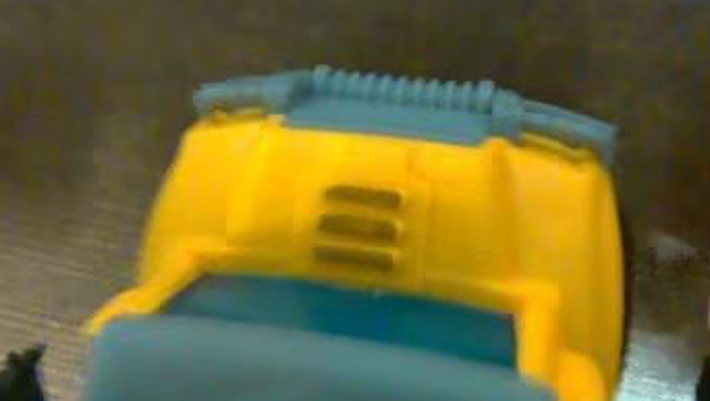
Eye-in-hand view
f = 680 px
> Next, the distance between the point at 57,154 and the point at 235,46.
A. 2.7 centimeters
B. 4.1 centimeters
B.
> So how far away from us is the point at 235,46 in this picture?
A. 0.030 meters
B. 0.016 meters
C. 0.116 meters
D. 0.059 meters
C.
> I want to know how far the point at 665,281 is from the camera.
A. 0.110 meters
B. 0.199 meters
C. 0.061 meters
A.
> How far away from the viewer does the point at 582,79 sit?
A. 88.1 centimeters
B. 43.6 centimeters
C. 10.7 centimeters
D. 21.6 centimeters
C.
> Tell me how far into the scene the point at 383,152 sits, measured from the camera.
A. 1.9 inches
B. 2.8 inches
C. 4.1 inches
B.
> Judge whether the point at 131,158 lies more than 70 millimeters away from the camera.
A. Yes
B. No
A.
